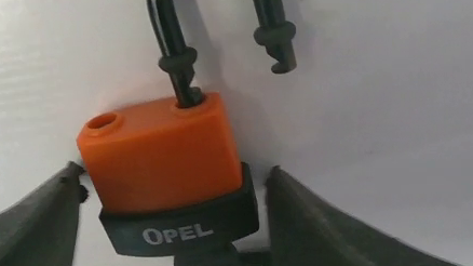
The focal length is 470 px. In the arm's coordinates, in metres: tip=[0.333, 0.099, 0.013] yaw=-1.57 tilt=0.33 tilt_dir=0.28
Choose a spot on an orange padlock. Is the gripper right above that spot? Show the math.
Orange padlock: pixel (167, 172)
Going straight down, the gripper lands at: (174, 177)
Gap right in the image: about 0.000 m
Gap up in the image: about 0.013 m
Image right, in the arm's axes = (cos(yaw), sin(yaw)) = (cos(-1.57), sin(-1.57)) = (0.001, -1.000)
Image up, in the arm's axes = (-sin(yaw), cos(yaw)) = (1.000, 0.001)
Move = gap right * image right + gap up * image up = 0.000 * (0.001, -1.000) + 0.013 * (1.000, 0.001) = (0.013, 0.000) m
New position = tip + move = (0.333, 0.099) + (0.013, 0.000) = (0.346, 0.099) m
Length of the move = sqrt(0.013^2 + 0.000^2) = 0.013 m
Lined up (within 0.02 m)? 0.013 < 0.02, so yes
